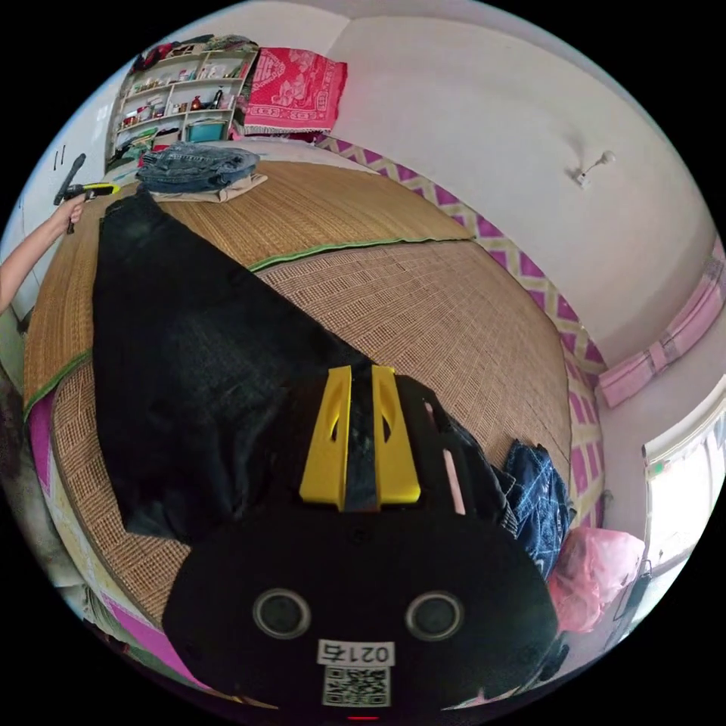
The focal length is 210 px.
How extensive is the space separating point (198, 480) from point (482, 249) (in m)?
1.662

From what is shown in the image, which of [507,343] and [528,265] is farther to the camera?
[528,265]

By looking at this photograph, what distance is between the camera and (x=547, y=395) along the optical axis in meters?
0.576

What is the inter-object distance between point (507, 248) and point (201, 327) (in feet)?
5.519

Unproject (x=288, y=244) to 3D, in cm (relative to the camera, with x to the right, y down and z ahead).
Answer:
(-16.5, -26.5, 39.2)

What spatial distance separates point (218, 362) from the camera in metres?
0.226

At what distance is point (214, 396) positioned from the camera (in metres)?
0.206

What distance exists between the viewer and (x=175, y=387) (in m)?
0.189

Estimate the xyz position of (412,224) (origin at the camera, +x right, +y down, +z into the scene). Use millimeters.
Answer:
(192, -606, 768)

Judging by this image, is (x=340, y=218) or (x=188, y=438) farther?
(x=340, y=218)

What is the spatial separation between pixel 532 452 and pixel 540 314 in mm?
1160

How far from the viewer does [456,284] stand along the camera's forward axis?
636mm

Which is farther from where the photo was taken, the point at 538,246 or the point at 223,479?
the point at 538,246

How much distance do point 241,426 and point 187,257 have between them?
1.067 ft

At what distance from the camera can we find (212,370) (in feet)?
0.717

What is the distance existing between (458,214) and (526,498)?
1.683m

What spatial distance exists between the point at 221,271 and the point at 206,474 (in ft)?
0.982

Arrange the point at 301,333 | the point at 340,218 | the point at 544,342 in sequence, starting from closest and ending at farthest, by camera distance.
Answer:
1. the point at 301,333
2. the point at 340,218
3. the point at 544,342

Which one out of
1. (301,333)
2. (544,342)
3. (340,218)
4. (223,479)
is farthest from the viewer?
(544,342)

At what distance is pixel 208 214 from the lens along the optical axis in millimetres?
354

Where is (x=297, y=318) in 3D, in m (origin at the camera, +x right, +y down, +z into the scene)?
(-0.099, -0.074, 0.295)

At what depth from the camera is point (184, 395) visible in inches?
7.51

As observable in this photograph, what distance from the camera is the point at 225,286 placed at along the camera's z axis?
0.900ft
